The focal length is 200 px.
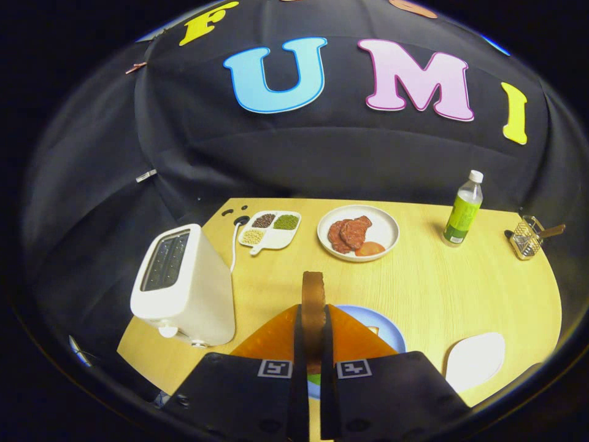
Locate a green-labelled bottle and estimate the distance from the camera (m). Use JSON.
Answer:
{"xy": [464, 209], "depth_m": 0.314}

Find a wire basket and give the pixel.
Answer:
[526,236]

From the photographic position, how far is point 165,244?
0.323 metres

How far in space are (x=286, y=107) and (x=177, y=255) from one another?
0.524 meters

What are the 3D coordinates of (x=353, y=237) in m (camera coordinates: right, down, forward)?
(0.133, 0.044, 0.442)

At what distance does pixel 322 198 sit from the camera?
0.709 meters

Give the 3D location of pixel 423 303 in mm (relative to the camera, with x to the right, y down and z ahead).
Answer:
(239, 178, 291)

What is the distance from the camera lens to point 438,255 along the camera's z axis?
374 millimetres

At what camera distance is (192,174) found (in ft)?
2.577

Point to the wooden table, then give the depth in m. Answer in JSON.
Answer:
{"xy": [459, 288], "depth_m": 0.287}

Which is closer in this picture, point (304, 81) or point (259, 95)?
point (304, 81)

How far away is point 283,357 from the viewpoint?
74 mm

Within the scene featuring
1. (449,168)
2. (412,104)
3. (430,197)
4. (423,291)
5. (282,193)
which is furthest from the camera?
(282,193)

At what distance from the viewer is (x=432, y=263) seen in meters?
0.360

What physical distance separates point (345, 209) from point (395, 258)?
0.212 metres

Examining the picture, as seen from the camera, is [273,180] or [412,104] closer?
[412,104]

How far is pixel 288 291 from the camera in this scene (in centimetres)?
38.4

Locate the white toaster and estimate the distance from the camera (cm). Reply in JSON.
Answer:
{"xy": [183, 288], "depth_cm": 22.3}

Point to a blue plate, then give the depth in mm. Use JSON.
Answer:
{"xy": [382, 326], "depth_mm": 270}

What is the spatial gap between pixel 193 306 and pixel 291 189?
0.579 m

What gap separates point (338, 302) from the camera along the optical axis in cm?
34.1

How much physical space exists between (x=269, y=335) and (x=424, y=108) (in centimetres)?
64.5
